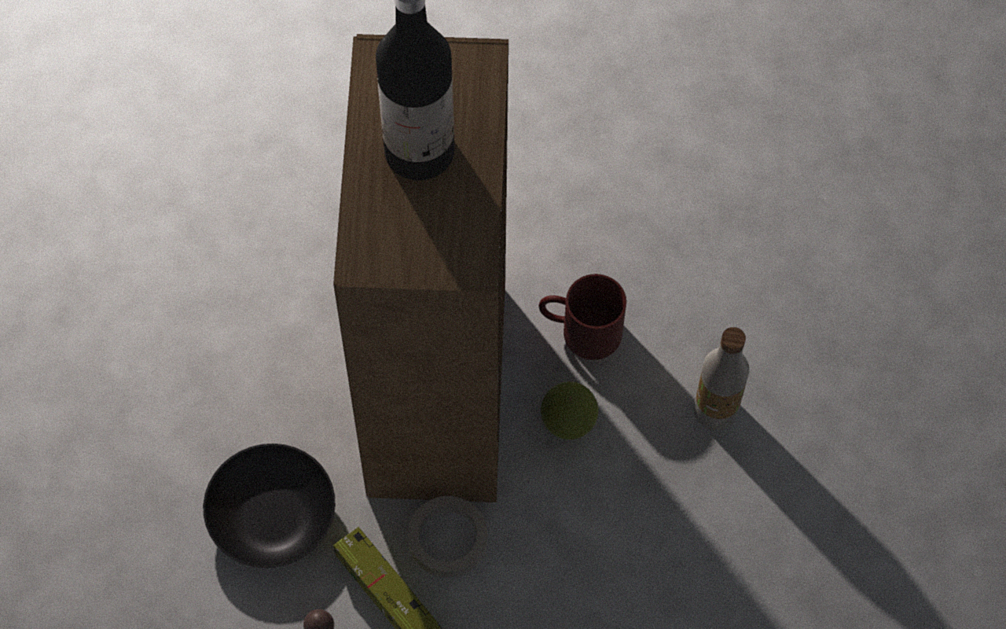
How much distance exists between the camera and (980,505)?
2.736 metres

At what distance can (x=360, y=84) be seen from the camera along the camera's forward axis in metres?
2.274

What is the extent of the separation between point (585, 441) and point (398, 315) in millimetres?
613

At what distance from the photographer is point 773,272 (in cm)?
288.3

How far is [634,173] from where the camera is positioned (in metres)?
2.949

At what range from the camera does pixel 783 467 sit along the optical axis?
2.758 metres

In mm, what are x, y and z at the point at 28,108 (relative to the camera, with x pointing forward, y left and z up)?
(2991, 684, 297)

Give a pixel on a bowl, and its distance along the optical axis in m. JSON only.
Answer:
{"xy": [269, 505], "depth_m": 2.727}

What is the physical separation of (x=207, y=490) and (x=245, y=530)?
0.072 m

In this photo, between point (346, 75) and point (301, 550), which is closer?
point (301, 550)

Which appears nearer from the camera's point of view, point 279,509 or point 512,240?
point 279,509

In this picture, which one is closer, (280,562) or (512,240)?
(280,562)

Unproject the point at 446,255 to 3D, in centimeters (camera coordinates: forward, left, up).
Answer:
(218.5, 6.0, 6.2)

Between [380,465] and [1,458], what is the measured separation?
0.527 meters

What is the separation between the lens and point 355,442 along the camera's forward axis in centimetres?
277.0

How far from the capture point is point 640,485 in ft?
9.009

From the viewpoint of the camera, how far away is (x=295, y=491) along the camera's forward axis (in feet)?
8.974

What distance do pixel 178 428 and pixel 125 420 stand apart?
7.4cm
